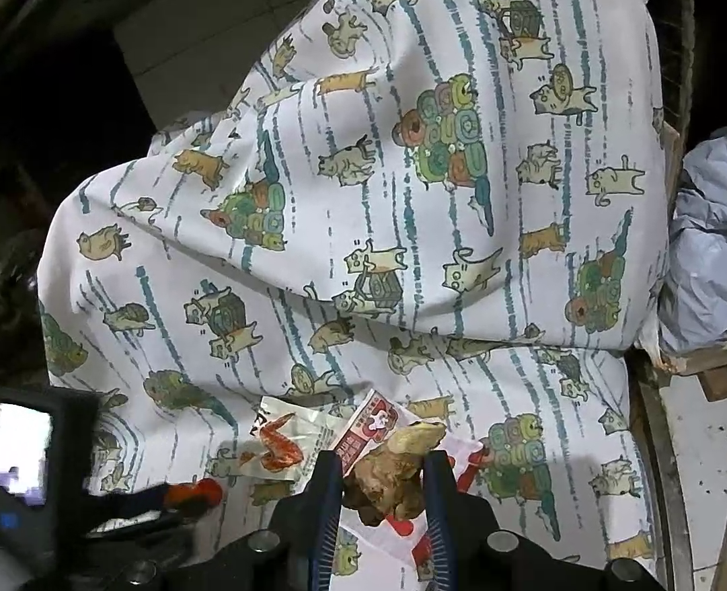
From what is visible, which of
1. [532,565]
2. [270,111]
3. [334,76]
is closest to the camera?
[532,565]

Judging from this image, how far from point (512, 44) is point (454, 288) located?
0.579 ft

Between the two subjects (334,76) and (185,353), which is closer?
(334,76)

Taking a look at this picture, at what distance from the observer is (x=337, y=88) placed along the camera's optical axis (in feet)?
0.813

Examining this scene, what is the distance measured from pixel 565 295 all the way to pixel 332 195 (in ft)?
0.652

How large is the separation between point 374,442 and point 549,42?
0.330 m

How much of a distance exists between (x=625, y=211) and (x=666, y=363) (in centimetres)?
22.8

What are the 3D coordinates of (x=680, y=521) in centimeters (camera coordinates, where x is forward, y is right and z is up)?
(31.9, 37.0, -24.7)

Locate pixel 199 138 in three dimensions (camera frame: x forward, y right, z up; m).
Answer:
(0.408, -0.180, 0.177)

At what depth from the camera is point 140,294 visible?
0.267m

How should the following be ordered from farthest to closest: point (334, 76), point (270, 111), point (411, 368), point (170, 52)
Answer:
point (170, 52) → point (411, 368) → point (270, 111) → point (334, 76)

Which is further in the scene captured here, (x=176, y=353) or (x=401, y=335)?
(x=401, y=335)

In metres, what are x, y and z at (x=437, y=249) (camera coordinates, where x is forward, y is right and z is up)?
(0.277, 0.050, 0.032)

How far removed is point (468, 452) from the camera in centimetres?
30.4

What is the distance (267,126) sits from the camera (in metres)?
0.274

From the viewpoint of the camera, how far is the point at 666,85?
0.261 meters

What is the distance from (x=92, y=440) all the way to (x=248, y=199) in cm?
20.4

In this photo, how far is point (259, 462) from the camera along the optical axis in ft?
1.039

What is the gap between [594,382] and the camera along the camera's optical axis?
0.308m

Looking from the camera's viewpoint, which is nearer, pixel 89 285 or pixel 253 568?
pixel 253 568

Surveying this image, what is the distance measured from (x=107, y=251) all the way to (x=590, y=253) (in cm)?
36.5

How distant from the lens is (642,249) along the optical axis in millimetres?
291

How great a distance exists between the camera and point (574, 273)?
304mm
